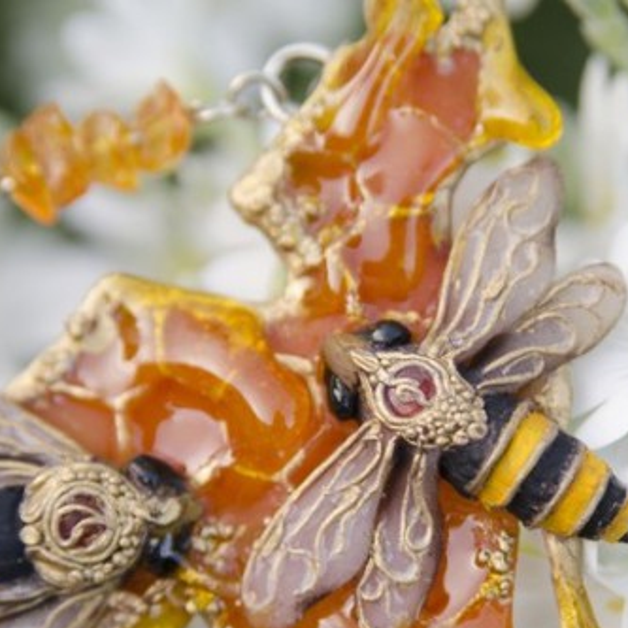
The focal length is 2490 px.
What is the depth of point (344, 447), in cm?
18.3
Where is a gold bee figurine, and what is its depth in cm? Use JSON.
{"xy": [451, 423], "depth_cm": 17.8}
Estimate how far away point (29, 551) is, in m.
0.184
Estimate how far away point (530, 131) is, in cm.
18.9
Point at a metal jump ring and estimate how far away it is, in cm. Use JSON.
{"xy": [278, 72], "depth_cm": 20.2}
